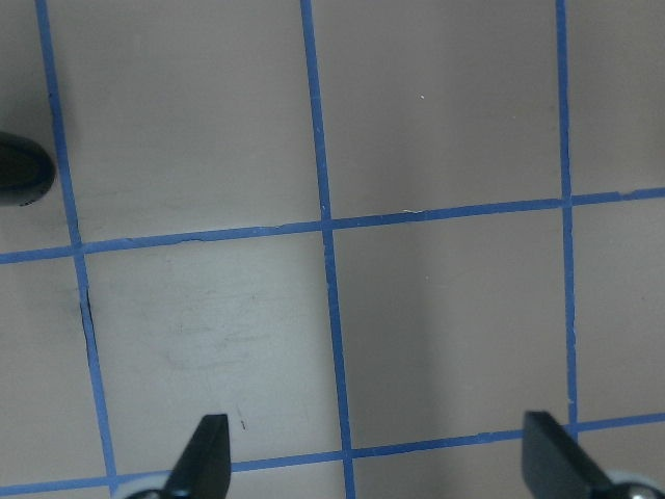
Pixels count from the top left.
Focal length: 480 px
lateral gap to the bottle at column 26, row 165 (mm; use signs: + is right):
-276
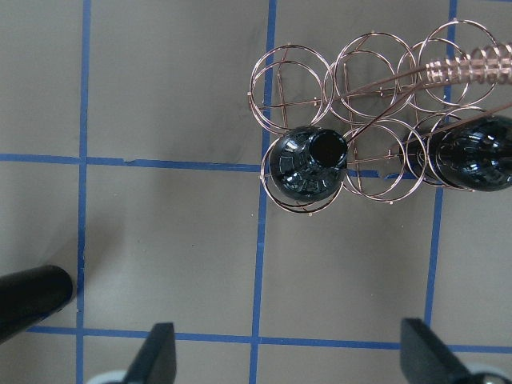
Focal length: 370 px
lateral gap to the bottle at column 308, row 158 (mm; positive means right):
21
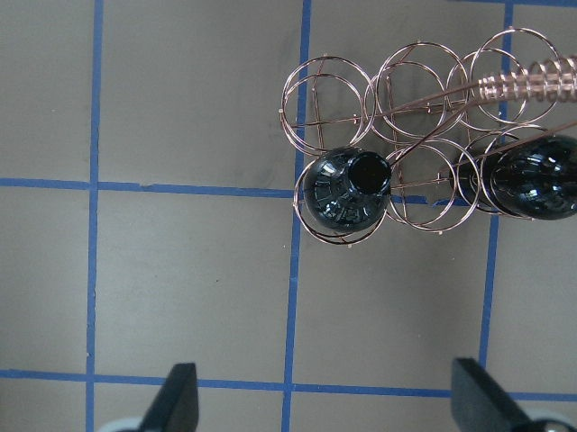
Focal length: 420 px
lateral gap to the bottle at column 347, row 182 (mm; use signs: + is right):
22
